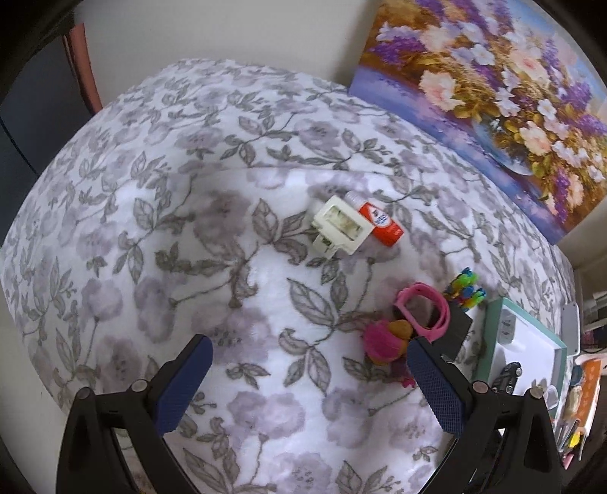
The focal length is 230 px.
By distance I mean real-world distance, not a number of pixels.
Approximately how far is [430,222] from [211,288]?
0.839 ft

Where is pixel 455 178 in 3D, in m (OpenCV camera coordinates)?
(0.240, -0.145, 0.303)

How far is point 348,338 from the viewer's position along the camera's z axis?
0.202m

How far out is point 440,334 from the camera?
17.4 cm

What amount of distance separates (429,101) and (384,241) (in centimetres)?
30.0

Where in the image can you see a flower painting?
[493,87]

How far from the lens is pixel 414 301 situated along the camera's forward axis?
0.224 meters

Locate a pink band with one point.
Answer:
[424, 310]

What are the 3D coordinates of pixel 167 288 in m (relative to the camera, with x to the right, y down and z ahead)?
(-0.132, 0.020, 0.190)

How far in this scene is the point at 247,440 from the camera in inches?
6.17

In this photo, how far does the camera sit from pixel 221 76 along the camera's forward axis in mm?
328

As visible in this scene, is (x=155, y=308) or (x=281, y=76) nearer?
(x=155, y=308)

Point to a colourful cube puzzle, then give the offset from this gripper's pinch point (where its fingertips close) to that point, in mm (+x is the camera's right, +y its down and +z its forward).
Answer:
[466,290], offset (160, -11, 63)

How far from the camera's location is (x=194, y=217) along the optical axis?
0.218 metres

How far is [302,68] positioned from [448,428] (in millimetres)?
562

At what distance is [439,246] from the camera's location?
0.821 feet

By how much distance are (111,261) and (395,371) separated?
0.315m

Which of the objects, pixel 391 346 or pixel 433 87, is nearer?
pixel 391 346

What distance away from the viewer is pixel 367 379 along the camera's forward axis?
0.625 feet
